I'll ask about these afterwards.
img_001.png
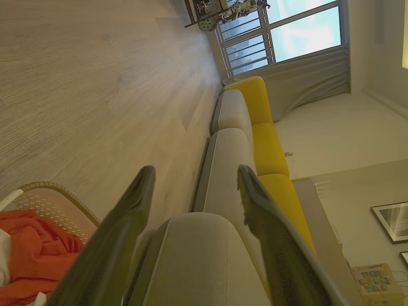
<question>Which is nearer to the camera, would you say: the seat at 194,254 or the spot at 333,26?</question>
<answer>The seat at 194,254.</answer>
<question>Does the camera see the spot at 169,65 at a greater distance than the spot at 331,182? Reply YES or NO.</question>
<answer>NO.</answer>
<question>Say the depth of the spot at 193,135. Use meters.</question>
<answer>1.60 m.</answer>
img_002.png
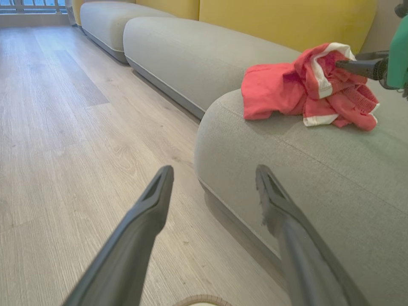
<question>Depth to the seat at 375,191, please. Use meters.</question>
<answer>0.28 m.</answer>
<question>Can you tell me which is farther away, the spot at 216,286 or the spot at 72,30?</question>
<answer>The spot at 72,30.</answer>
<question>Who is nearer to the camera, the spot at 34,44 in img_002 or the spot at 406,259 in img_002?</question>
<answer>The spot at 406,259 in img_002.</answer>
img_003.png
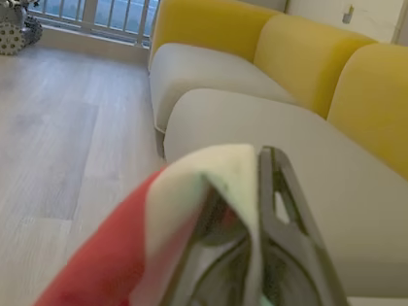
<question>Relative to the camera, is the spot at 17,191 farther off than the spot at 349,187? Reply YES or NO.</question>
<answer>YES.</answer>
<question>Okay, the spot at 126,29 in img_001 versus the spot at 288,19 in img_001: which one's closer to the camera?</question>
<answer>The spot at 126,29 in img_001.</answer>
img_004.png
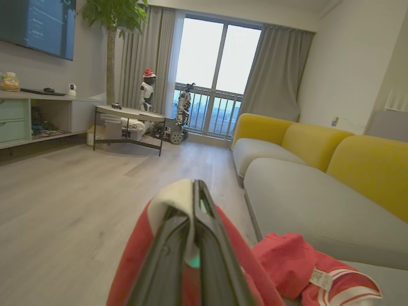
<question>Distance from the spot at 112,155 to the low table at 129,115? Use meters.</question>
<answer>0.46 m.</answer>
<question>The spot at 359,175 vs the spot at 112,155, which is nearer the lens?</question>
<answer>The spot at 359,175.</answer>
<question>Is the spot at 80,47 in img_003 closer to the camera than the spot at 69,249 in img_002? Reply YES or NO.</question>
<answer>NO.</answer>
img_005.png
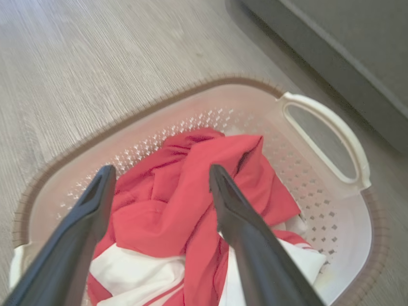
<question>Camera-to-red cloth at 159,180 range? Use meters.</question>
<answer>0.27 m.</answer>
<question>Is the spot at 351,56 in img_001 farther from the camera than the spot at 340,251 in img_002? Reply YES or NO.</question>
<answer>YES.</answer>
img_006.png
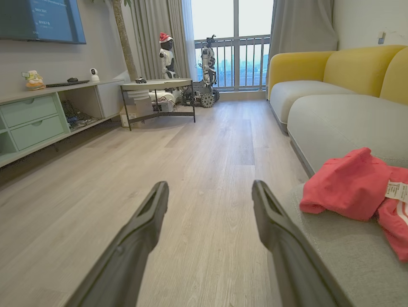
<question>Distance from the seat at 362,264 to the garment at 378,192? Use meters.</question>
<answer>0.10 m.</answer>
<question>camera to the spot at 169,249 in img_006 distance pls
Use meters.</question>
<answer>0.78 m.</answer>
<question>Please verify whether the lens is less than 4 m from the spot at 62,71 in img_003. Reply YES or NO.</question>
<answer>YES.</answer>
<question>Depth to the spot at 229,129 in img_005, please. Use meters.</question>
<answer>0.32 m.</answer>
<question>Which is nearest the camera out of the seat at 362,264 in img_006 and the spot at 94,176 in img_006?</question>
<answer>The seat at 362,264 in img_006.</answer>
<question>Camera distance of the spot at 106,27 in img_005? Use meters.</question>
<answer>0.45 m.</answer>
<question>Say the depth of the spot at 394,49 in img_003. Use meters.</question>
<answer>1.56 m.</answer>
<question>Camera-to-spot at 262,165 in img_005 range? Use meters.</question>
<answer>0.29 m.</answer>
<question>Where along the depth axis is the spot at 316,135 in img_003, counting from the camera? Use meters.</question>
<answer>1.42 m.</answer>
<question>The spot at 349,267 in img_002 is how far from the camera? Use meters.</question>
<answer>0.30 m.</answer>
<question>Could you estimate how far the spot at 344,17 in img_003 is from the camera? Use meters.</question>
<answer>2.50 m.</answer>
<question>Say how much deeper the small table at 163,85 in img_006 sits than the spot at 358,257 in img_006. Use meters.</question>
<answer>1.84 m.</answer>
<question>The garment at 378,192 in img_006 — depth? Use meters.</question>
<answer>0.30 m.</answer>
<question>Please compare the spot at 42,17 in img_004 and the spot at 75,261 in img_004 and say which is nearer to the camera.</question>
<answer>The spot at 75,261 in img_004.</answer>
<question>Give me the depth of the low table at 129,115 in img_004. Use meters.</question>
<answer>2.13 m.</answer>
